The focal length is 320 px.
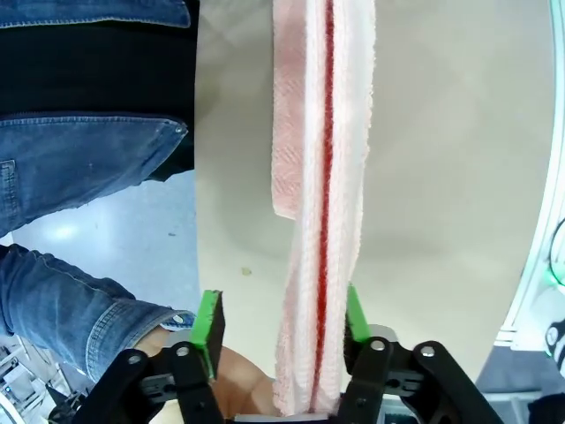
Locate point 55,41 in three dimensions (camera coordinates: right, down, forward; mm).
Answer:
(-251, -194, 252)

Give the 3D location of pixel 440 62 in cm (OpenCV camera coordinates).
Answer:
(23.5, -22.8, 39.4)

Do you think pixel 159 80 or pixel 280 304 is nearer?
pixel 159 80

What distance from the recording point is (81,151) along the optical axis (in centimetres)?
33.5

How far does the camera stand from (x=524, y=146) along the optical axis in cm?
38.8

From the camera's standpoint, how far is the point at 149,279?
1.861 meters

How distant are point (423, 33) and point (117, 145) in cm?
46.5

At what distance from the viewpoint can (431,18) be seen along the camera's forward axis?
0.377 m

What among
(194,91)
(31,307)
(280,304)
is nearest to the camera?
(31,307)

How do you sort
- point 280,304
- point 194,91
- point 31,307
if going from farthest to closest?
point 280,304, point 194,91, point 31,307

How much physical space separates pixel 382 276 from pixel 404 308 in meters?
0.078

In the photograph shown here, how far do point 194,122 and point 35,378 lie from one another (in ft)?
15.513

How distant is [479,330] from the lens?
49.0 cm

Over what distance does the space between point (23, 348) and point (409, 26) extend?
4775mm

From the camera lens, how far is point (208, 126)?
1.718 ft

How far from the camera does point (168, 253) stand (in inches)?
68.74

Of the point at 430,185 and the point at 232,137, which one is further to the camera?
the point at 232,137

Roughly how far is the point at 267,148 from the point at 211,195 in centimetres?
13.5

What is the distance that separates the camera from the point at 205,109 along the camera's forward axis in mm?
517

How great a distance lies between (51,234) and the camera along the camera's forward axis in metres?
2.093

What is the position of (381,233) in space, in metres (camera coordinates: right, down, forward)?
(0.160, 0.027, 0.495)

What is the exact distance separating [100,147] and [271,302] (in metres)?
0.400

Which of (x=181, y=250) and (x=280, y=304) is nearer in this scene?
(x=280, y=304)
